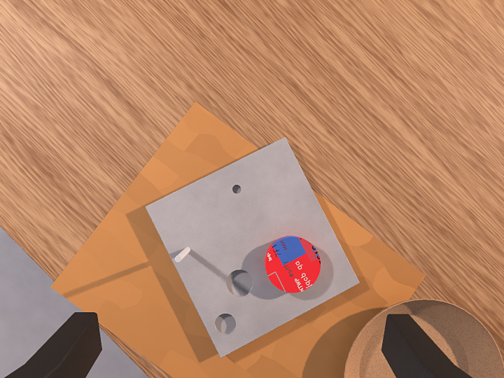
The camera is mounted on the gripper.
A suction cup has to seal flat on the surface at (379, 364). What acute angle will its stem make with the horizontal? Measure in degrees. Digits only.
90
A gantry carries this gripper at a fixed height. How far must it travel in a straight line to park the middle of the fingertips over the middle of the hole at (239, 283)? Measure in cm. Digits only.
3.6
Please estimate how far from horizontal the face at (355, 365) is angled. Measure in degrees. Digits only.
29
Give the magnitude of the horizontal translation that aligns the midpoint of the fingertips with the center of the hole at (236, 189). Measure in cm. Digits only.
5.9
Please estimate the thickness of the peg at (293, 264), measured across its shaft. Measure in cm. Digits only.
5.4
